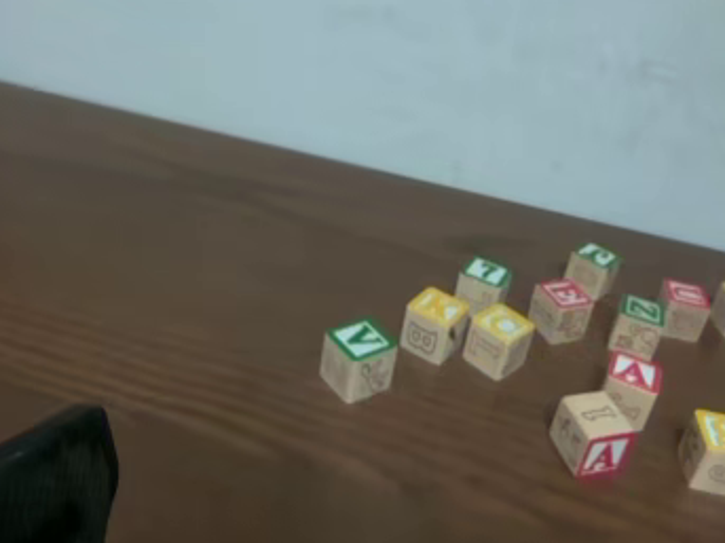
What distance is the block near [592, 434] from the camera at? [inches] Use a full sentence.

In camera coordinates, the block near [592, 434] has a depth of 13.6in.

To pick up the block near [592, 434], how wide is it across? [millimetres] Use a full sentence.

To fit around the block near [592, 434], the fingers should spread 39mm.

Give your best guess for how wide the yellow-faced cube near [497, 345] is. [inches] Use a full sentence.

Side to side, the width of the yellow-faced cube near [497, 345] is about 1.6in.

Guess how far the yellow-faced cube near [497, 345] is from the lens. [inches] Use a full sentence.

The range from the camera to the yellow-faced cube near [497, 345] is 16.0in.

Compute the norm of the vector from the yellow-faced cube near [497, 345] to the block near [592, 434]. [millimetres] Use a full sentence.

The Euclidean distance from the yellow-faced cube near [497, 345] to the block near [592, 434] measures 81mm.

